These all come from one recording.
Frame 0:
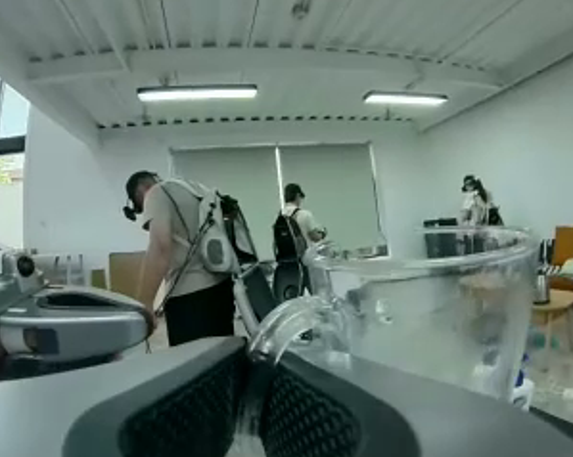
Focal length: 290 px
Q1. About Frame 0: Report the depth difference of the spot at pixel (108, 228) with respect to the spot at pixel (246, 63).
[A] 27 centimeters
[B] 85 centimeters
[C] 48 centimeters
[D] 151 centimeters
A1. [D] 151 centimeters

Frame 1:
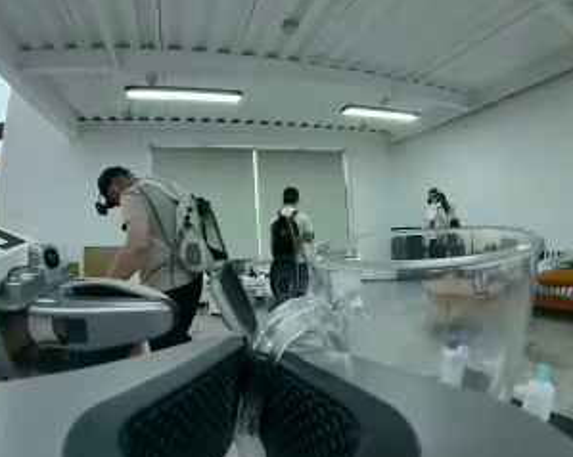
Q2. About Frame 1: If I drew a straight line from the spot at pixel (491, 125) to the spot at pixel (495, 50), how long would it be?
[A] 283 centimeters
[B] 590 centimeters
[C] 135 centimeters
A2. [C] 135 centimeters

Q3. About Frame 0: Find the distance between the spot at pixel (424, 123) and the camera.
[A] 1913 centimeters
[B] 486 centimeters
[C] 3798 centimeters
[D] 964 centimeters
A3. [B] 486 centimeters

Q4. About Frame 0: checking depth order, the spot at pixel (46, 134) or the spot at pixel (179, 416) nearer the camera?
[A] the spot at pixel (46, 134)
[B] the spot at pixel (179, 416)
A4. [B] the spot at pixel (179, 416)

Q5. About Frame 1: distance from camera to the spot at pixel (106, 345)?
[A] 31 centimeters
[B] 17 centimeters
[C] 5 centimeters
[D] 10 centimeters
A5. [B] 17 centimeters

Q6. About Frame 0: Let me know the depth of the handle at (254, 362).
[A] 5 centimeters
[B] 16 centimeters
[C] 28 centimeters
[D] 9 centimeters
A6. [D] 9 centimeters

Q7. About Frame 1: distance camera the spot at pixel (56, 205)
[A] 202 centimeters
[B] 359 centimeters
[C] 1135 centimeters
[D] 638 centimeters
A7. [B] 359 centimeters

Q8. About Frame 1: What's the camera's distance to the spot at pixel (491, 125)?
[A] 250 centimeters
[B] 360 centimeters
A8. [B] 360 centimeters

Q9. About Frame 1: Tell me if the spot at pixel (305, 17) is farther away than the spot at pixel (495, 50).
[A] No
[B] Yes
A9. [A] No

